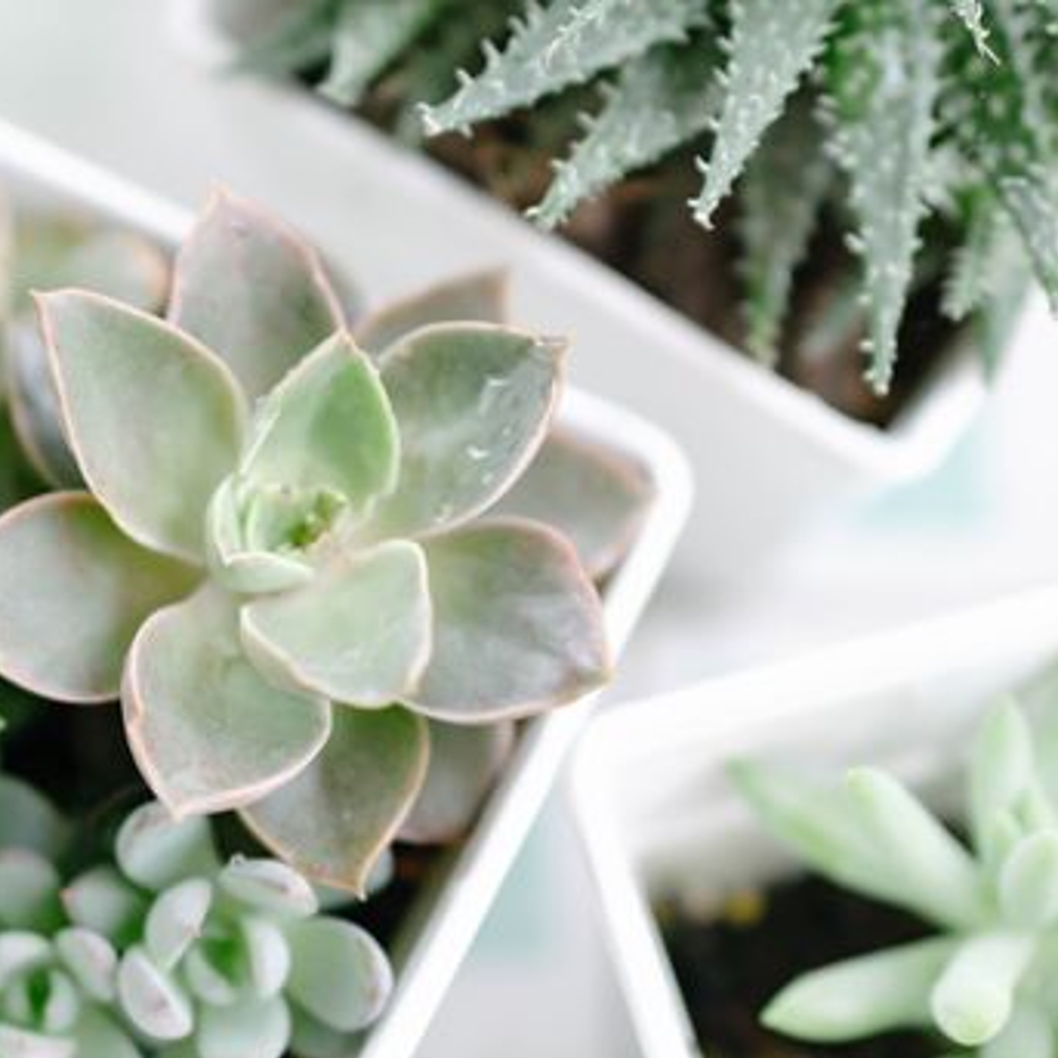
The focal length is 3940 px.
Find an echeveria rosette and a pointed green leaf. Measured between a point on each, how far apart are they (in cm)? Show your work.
Echeveria rosette: at (288, 547), depth ≈ 50.9 cm
Pointed green leaf: at (53, 596), depth ≈ 49.9 cm
Difference across the image ≈ 3.0 cm
Depth difference = 50.9 − 49.9 = 1.0 cm
Straight-line distance = √(difference across the image² + depth difference²) = √(3.0² + 1.0²) = 3.2 cm
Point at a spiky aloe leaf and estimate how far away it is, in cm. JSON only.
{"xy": [778, 223], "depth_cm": 60.2}
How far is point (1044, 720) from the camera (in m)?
0.562
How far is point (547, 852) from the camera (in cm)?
69.4
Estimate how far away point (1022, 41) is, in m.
0.559
